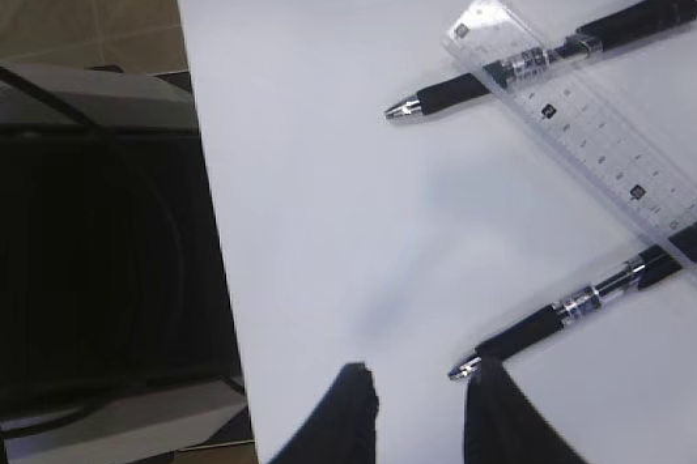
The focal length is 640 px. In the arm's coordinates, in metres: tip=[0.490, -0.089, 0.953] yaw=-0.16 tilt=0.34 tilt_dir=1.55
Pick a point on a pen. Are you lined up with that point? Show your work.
Pen: at (672, 8)
Where the gripper would land: (426, 269)
Gap right in the image: about 0.105 m
Gap up in the image: about 0.112 m
Image right, in the arm's axes = (cos(yaw), sin(yaw)) = (cos(-0.16), sin(-0.16)) = (0.987, -0.159)
Image up, in the arm's axes = (-sin(yaw), cos(yaw)) = (0.159, 0.987)
Move = gap right * image right + gap up * image up = 0.105 * (0.987, -0.159) + 0.112 * (0.159, 0.987) = (0.121, 0.094) m
Goal = tip + move = (0.490, -0.089) + (0.121, 0.094) = (0.611, 0.005) m
Length of the move = sqrt(0.121^2 + 0.094^2) = 0.153 m
Lined up (within 0.02 m)? 0.153 >= 0.02, so no
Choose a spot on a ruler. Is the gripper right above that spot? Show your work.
Ruler: at (591, 139)
Where the gripper would land: (426, 269)
Gap right in the image: about 0.071 m
Gap up in the image: about 0.057 m
Image right, in the arm's axes = (cos(yaw), sin(yaw)) = (cos(-0.16), sin(-0.16)) = (0.987, -0.159)
Image up, in the arm's axes = (-sin(yaw), cos(yaw)) = (0.159, 0.987)
Move = gap right * image right + gap up * image up = 0.071 * (0.987, -0.159) + 0.057 * (0.159, 0.987) = (0.079, 0.045) m
Goal = tip + move = (0.490, -0.089) + (0.079, 0.045) = (0.569, -0.044) m
Length of the move = sqrt(0.079^2 + 0.045^2) = 0.091 m
Lined up (within 0.02 m)? 0.091 >= 0.02, so no
